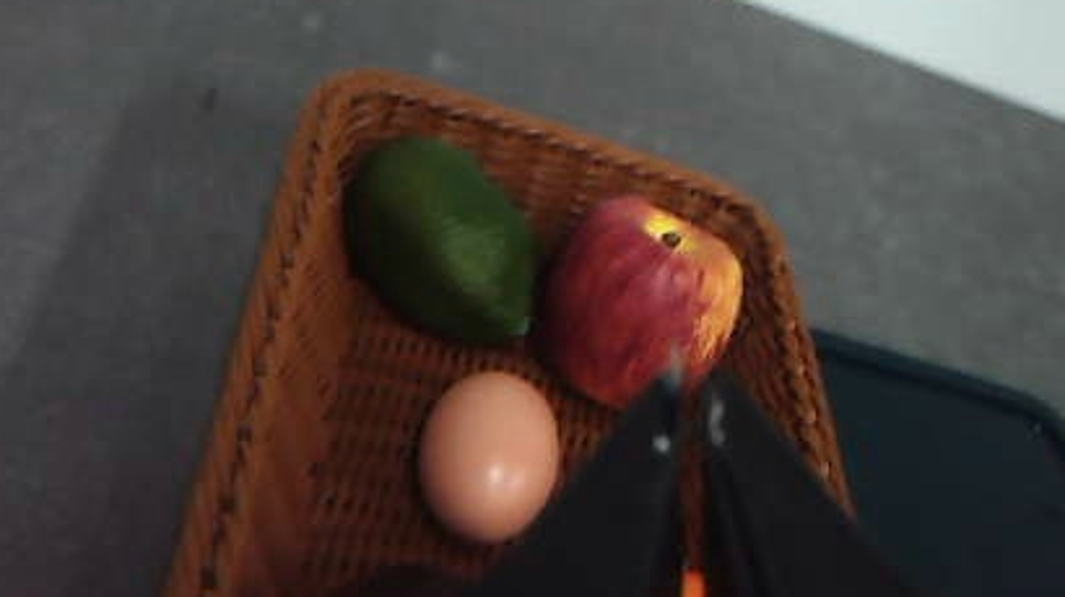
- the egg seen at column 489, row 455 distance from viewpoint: 35.4 centimetres
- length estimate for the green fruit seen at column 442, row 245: 8.2 centimetres
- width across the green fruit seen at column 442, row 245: 5.5 centimetres
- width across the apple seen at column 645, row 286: 6.8 centimetres
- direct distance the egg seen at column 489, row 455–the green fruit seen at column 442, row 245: 8.0 centimetres
